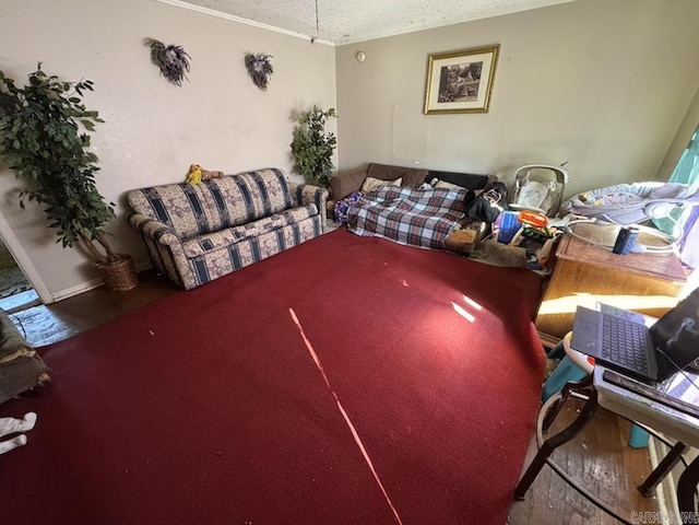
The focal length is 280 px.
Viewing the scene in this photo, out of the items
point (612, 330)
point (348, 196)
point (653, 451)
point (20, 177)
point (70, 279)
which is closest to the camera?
point (612, 330)

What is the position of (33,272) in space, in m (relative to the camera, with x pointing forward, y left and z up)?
(2.23, 2.50, -0.08)

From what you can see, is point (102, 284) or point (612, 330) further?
point (102, 284)

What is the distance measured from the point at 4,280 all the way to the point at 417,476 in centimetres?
391

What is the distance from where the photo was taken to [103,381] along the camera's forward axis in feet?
5.31

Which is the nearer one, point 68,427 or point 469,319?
point 68,427

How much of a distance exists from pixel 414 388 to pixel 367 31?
3874 mm

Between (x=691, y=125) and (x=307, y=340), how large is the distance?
3.32 m

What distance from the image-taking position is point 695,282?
4.50ft

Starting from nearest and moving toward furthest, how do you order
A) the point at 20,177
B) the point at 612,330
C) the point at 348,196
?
the point at 612,330 < the point at 20,177 < the point at 348,196

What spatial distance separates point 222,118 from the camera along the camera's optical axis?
305 centimetres

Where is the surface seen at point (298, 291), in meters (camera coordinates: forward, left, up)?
(2.41, 0.43, -0.25)

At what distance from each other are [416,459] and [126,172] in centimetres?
312

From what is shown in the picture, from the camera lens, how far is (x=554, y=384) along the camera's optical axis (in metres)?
1.46

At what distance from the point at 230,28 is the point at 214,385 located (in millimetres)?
3355

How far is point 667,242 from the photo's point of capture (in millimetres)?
1622

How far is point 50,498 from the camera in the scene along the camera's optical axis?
113 cm

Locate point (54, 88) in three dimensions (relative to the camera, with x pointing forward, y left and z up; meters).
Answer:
(1.83, 1.91, 1.13)

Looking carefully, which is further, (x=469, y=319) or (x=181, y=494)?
(x=469, y=319)

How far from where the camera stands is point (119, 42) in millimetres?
2281

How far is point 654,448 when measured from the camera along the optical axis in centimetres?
128

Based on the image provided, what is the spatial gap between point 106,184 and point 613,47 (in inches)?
178

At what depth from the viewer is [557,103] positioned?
2.78 meters
